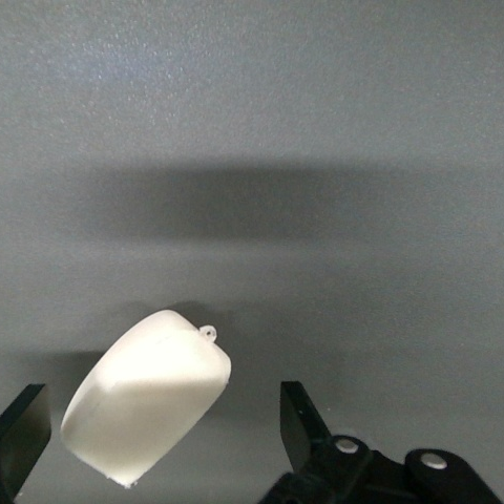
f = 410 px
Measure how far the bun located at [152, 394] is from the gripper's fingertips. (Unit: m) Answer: Approximately 0.027 meters.
